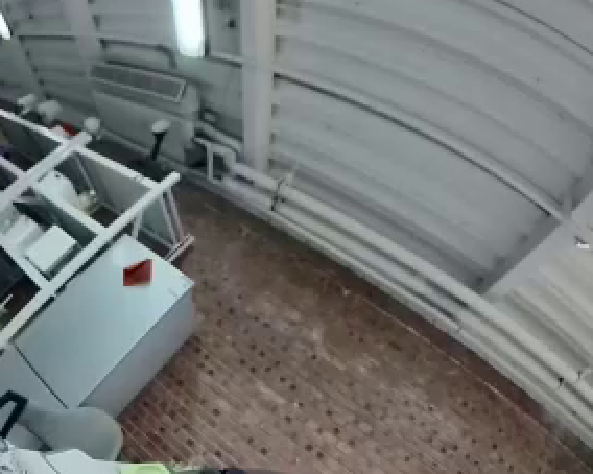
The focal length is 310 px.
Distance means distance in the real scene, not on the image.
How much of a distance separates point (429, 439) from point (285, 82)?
250.4 centimetres

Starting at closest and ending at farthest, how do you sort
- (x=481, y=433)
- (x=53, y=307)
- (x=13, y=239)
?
1. (x=53, y=307)
2. (x=13, y=239)
3. (x=481, y=433)

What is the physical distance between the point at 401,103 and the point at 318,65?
55.2 centimetres

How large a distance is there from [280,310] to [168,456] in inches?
47.50

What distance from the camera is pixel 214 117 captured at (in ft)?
8.751

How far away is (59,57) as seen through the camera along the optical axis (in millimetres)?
3010

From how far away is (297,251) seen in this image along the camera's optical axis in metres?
2.474

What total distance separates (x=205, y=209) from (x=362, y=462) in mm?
2215

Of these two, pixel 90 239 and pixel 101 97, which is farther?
pixel 101 97

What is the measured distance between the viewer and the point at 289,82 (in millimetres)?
2151

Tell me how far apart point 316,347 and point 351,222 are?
2.774 ft

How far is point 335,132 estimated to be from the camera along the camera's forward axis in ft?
7.335

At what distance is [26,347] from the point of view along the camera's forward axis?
3.574 ft

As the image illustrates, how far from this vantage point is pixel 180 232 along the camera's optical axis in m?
2.158

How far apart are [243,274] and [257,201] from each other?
56.9 centimetres

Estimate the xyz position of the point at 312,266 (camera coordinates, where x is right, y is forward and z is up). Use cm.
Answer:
(12.1, 241.0, -21.5)

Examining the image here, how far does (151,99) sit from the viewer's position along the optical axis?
251.2 centimetres

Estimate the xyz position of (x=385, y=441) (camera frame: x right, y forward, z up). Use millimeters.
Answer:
(604, 1686, -1200)

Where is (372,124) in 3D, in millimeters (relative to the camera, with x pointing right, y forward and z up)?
(485, 2052, 709)

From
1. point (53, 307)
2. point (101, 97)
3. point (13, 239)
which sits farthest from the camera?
point (101, 97)

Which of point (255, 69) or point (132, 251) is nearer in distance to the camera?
point (132, 251)

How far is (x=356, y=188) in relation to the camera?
2.438 meters

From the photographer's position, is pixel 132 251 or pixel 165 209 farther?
pixel 165 209
